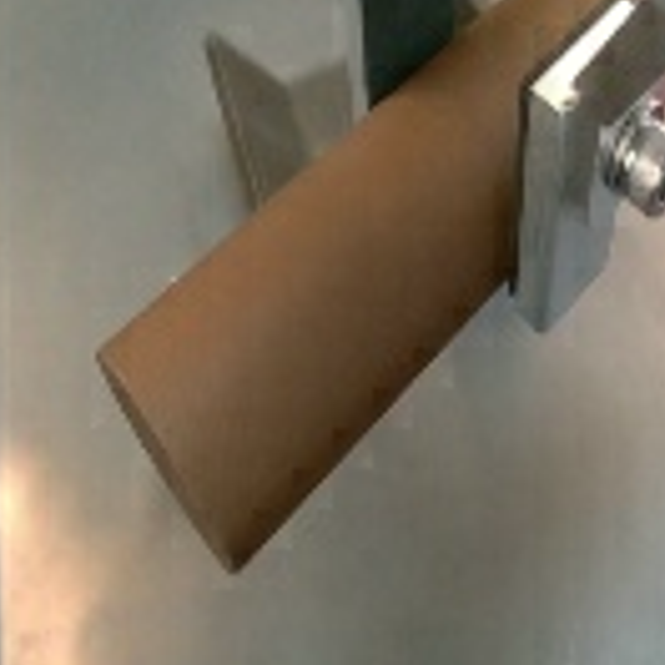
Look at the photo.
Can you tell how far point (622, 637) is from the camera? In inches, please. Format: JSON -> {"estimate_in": 9.0}
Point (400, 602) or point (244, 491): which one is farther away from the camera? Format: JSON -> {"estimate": "point (400, 602)"}
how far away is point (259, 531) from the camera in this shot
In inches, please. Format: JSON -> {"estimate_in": 4.5}
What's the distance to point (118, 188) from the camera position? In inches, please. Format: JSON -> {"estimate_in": 14.5}
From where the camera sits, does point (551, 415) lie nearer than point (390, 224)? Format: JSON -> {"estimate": false}
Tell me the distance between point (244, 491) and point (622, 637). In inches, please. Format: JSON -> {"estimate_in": 6.5}
